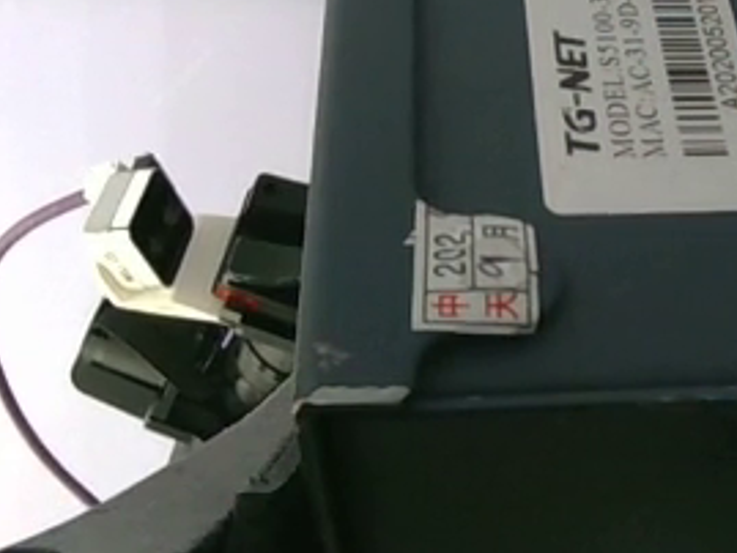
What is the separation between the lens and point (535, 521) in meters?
0.087

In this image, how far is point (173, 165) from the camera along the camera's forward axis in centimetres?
107.6

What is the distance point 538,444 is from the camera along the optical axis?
0.077 meters

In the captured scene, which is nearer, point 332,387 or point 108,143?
point 332,387

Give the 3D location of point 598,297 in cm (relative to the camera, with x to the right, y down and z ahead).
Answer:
(1.7, 0.2, 7.8)

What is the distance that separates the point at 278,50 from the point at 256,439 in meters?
1.006

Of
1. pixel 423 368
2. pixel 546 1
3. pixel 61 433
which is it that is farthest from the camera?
pixel 61 433

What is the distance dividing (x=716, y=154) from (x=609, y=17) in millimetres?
18

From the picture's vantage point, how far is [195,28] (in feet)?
3.553

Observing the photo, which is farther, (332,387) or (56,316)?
(56,316)

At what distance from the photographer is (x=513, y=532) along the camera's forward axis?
88 mm

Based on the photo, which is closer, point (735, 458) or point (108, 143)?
point (735, 458)

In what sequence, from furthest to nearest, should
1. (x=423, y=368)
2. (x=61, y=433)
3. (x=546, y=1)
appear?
(x=61, y=433) → (x=546, y=1) → (x=423, y=368)

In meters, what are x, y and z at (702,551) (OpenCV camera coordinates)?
(0.029, 0.024, 0.093)

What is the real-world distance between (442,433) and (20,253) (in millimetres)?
1038

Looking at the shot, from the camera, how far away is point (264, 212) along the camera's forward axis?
506mm

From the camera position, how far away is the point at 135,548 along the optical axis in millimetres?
81

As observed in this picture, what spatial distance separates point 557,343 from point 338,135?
0.026 meters

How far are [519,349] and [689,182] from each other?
0.021 meters

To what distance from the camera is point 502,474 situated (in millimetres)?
80

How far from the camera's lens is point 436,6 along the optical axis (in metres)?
0.096

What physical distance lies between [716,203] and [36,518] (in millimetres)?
1057

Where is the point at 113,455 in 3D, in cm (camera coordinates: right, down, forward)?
(-22.6, 16.2, 104.9)
